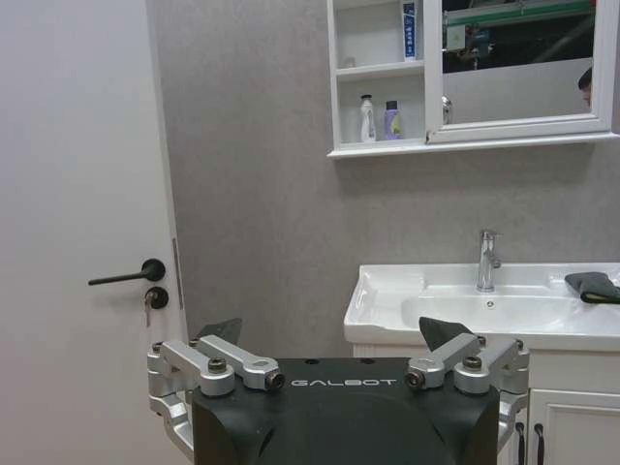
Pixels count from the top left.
(1) quick check: the dark folded towel at x=593, y=285 or the surface at x=286, y=215 closer to cam?
Solution: dark folded towel at x=593, y=285
(2) Looking at this photo, what's the depth of the white bottle at x=367, y=118? (in mm) No need to be exact.
Solution: 1157
(3) the depth at the surface at x=574, y=210? (in mm) No need to be exact.
Solution: 1138
(4) How far back from the lens is the purple bottle at x=392, y=120? (in mm) No need to be exact.
Solution: 1138
(5) Checking: how far is the white washbasin at x=380, y=312 from my camera right now? (in mm) No need to be exact.
Solution: 1038
